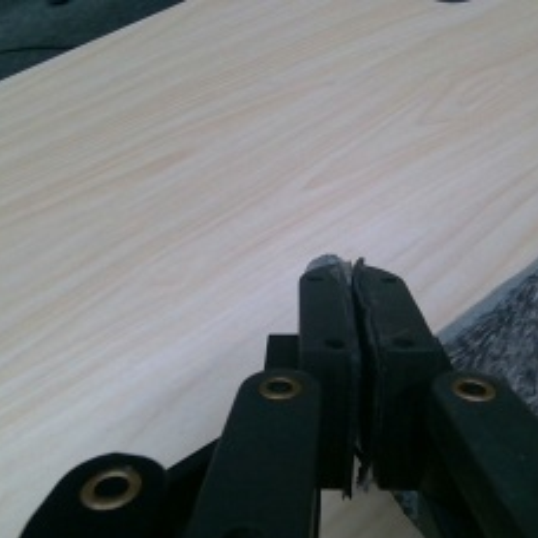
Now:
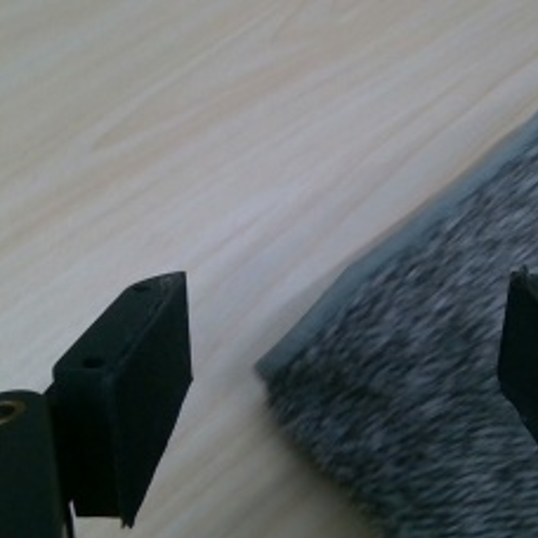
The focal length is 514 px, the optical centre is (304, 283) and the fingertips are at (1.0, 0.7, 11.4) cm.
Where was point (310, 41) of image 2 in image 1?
[446, 123]
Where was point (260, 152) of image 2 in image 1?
[417, 197]
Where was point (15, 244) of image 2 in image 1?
[257, 249]
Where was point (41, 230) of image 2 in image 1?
[273, 241]
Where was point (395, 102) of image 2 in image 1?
[507, 168]
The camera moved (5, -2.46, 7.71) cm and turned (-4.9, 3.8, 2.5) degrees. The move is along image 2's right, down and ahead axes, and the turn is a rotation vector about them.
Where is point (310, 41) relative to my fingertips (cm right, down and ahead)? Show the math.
Same point in image 1: (446, 123)
Lens distortion: small
Without the rotation = (446, 123) rotated by (4.9, -3.8, -2.5) degrees = (406, 71)
Disparity in x = 406 - 310 = 96 px
Pixels from centre = 406 - 304 = 102 px
Depth = (focal length * move right - pixels from centre * move ahead) / disparity = (514 * 5 - 102 * 7.71) / 96 = (2570 - 786.42) / 96 = 1783.58 / 96 = 18.6 cm
Right of the camera = (x - centre x) * depth / focal length = (310 - 304) * 18.6 / 514 = 0.2 cm
Down from the camera = (y - centre y) * depth / focal length = (41 - 283) * 18.6 / 514 = -8.8 cm
From the fingertips = (right, down, depth) - fingertips = (0.2, -8.8, 18.6) - (1.0, 0.7, 11.4) = (-0.8, -9.5, 7.2) cm
Is that point where the fingertips would close? no
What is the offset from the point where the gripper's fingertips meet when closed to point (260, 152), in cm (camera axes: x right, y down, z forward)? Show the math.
Same point in image 1: (417, 197)
Lens distortion: small
Without the rotation = (417, 197) rotated by (4.9, -3.8, -2.5) degrees = (379, 148)
Disparity in x = 379 - 260 = 119 px
Pixels from centre = 379 - 304 = 75 px
Depth = (focal length * move right - pixels from centre * move ahead) / disparity = (514 * 5 - 75 * 7.71) / 119 = (2570 - 578.25) / 119 = 1991.75 / 119 = 16.7 cm
Right of the camera = (x - centre x) * depth / focal length = (260 - 304) * 16.7 / 514 = -1.4 cm
Down from the camera = (y - centre y) * depth / focal length = (152 - 283) * 16.7 / 514 = -4.3 cm
From the fingertips = (right, down, depth) - fingertips = (-1.4, -4.3, 16.7) - (1.0, 0.7, 11.4) = (-2.4, -5.0, 5.3) cm
Is that point where the fingertips would close? no
